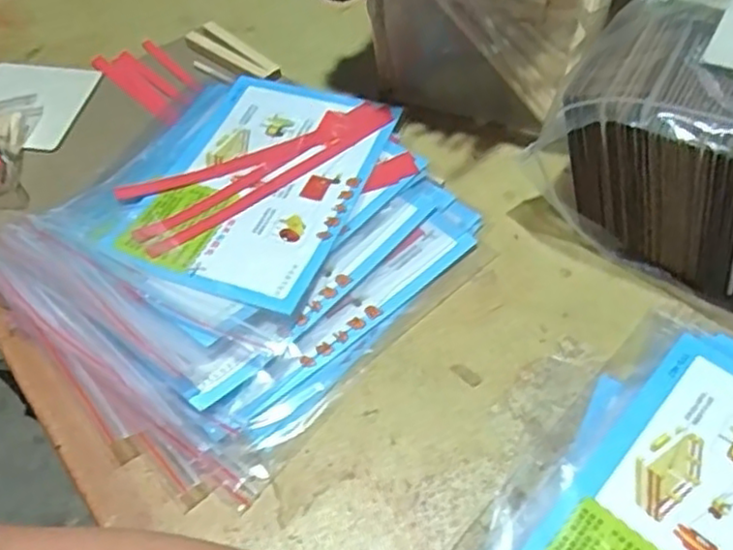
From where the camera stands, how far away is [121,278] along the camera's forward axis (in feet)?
1.341

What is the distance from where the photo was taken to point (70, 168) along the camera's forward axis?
0.517 m

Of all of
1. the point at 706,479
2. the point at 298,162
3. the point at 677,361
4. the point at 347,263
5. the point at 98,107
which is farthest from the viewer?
the point at 98,107

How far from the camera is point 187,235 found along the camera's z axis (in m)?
0.452

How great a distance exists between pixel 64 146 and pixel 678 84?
0.440 metres

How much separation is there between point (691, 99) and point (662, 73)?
0.028 meters

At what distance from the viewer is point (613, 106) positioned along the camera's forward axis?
0.384 m

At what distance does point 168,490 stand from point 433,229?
0.237 meters

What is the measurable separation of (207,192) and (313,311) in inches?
5.15

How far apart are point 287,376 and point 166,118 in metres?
0.270

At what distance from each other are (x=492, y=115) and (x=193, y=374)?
1.012ft

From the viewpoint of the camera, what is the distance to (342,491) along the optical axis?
36.2 cm

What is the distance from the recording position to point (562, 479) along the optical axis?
0.358 metres

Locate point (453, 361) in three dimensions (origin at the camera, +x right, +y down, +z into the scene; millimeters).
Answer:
(52, 52, 408)

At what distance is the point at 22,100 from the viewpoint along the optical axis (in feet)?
1.806

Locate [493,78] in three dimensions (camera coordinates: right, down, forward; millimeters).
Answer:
(100, -155, 542)

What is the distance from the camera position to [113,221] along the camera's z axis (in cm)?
44.7

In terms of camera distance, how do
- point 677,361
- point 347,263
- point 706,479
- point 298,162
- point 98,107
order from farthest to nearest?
1. point 98,107
2. point 298,162
3. point 347,263
4. point 677,361
5. point 706,479

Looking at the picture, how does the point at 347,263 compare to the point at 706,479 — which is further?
the point at 347,263

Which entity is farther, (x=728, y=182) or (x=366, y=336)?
(x=366, y=336)

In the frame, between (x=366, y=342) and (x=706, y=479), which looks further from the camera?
(x=366, y=342)

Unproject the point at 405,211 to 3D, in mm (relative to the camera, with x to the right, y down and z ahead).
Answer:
(27, -44, 470)

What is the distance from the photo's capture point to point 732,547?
0.337 m
